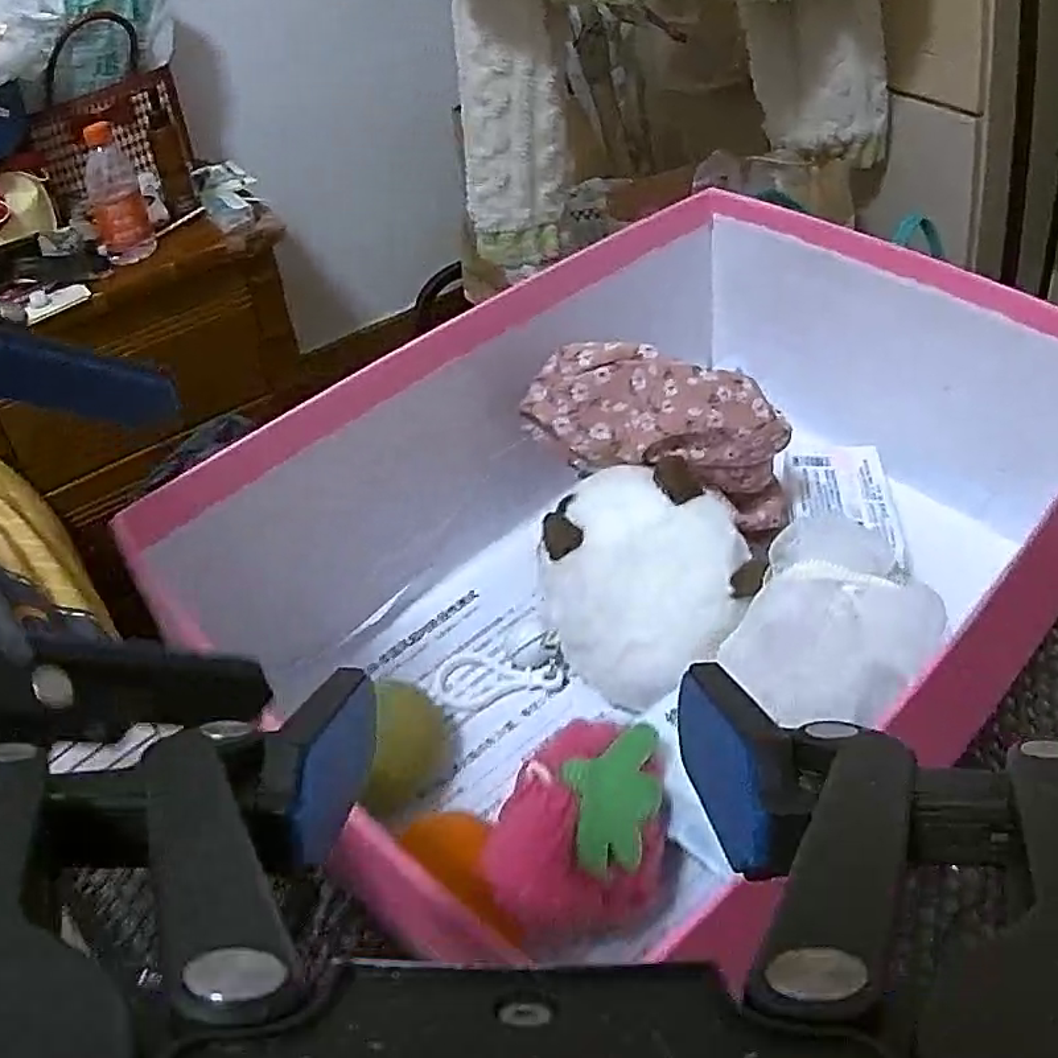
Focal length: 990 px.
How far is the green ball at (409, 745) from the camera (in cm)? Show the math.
Actual size ≈ 4.3 cm
Edge pixels: (403, 811), (416, 686)
Apparent size = sqrt((416 - 403)^2 + (811 - 686)^2) = 126 px
Distance = focal length * actual size / apparent size = 990 * 4.3 / 126 = 33.8 cm
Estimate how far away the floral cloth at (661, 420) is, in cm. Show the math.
Actual size ≈ 9.0 cm
Edge pixels: (537, 371), (774, 466)
Apparent size = sqrt((774 - 537)^2 + (466 - 371)^2) = 255 px
Distance = focal length * actual size / apparent size = 990 * 9.0 / 255 = 34.9 cm
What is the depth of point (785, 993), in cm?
5.3
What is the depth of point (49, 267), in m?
1.070
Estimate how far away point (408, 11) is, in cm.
146.9
